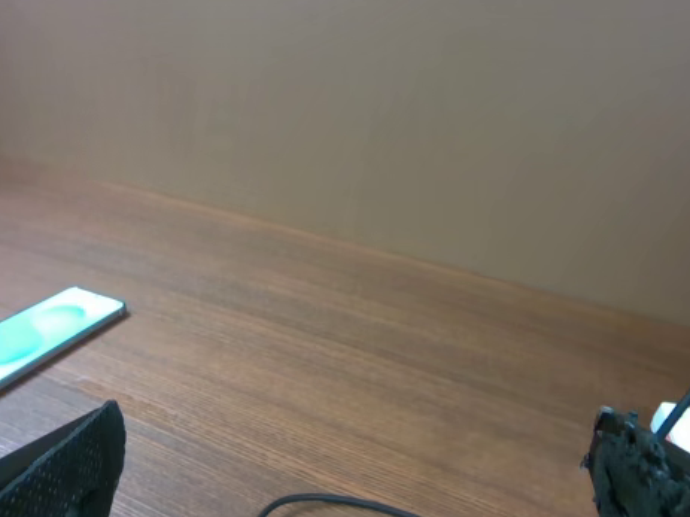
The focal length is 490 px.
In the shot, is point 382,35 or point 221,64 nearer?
point 382,35

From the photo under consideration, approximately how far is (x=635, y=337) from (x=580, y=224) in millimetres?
139

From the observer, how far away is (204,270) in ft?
1.78

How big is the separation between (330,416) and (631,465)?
29.9 cm

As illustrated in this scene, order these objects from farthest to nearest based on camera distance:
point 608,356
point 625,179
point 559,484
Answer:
1. point 625,179
2. point 608,356
3. point 559,484

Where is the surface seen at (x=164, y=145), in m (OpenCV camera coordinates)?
(-0.267, -0.168, 0.723)

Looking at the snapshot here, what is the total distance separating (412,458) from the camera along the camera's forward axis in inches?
13.06

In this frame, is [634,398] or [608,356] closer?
[634,398]

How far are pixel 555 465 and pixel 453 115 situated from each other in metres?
0.39

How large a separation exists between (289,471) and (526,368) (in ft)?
0.80

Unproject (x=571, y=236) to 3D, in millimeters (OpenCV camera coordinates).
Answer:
(270, -26, 566)

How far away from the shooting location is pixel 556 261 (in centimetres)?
58.2

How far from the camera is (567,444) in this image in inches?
14.15

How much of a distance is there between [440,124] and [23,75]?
663 mm

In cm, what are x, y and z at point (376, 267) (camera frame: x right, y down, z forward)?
(3.9, 1.1, 60.3)

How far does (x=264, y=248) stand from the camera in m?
0.62

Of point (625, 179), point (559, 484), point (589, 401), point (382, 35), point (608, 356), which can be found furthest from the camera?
point (382, 35)

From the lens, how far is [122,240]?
23.31 inches

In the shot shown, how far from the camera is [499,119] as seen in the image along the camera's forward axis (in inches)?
21.50

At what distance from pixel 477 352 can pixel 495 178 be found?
22.4 cm

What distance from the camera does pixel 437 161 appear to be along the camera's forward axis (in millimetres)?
589

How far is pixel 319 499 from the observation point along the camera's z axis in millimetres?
295
